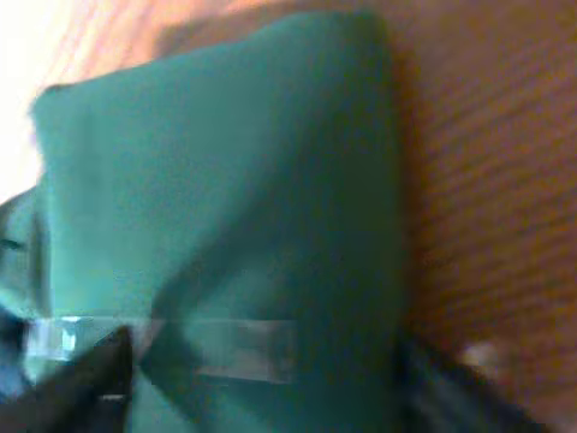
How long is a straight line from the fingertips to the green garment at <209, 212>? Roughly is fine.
Around 4 centimetres.
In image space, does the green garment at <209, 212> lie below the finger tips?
No.
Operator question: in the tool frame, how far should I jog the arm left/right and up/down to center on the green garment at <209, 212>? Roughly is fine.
1 centimetre to the left, 4 centimetres up.
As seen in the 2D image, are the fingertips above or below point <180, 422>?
In the 2D image, the fingertips are above point <180, 422>.
